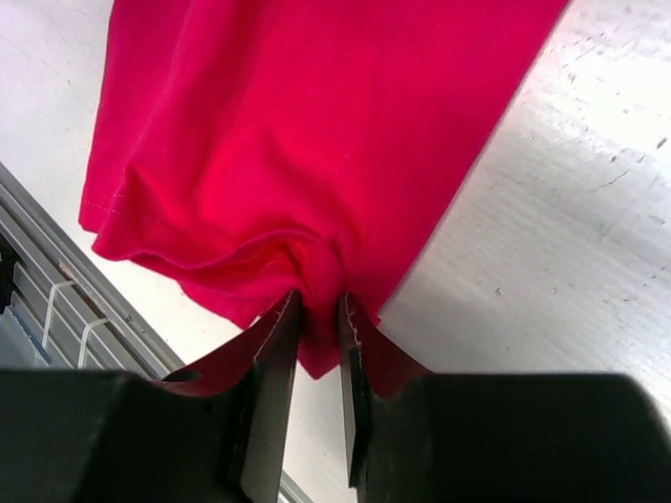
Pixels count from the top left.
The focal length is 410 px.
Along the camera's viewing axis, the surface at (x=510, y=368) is 13.4 cm out.
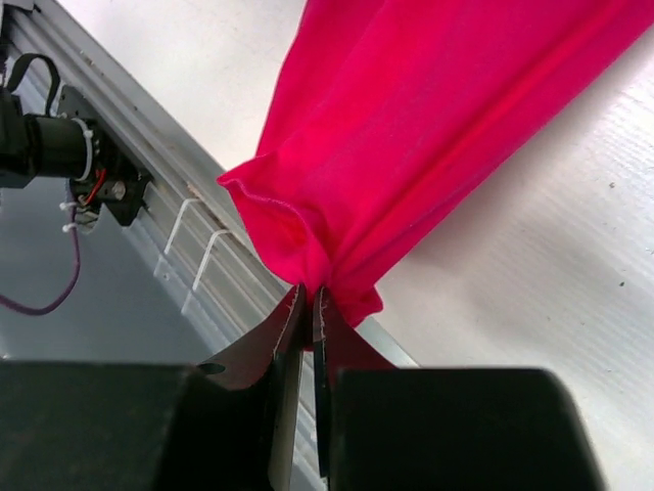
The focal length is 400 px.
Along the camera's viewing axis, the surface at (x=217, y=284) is 34.4 cm out.
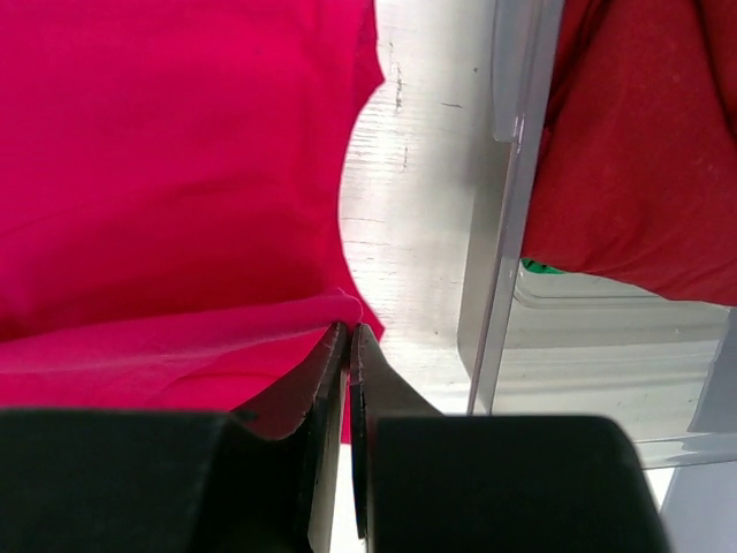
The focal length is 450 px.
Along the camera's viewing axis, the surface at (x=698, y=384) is 36.3 cm out.
